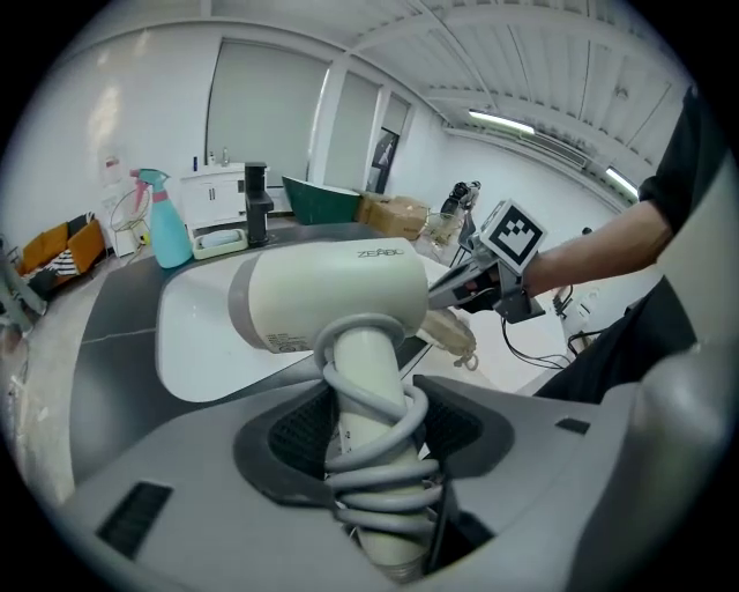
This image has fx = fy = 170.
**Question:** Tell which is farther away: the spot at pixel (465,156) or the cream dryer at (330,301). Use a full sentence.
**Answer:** Between the cream dryer at (330,301) and the spot at pixel (465,156), the one that lies farther from the camera is the spot at pixel (465,156).

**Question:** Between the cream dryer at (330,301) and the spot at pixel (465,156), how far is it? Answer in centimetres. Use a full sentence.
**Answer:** The spot at pixel (465,156) and the cream dryer at (330,301) sit about 508 centimetres from each other.

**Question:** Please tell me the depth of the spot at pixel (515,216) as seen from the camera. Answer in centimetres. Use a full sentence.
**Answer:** The distance between the lens and the spot at pixel (515,216) is 16 centimetres.

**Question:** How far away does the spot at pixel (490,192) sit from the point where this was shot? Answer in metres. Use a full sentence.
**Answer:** The z-distance from the camera to the spot at pixel (490,192) is 3.15 metres.

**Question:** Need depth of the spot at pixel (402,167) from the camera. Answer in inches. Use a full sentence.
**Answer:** Looking through the camera, the spot at pixel (402,167) is about 126 inches away.

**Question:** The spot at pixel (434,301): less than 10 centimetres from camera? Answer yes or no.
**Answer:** No.

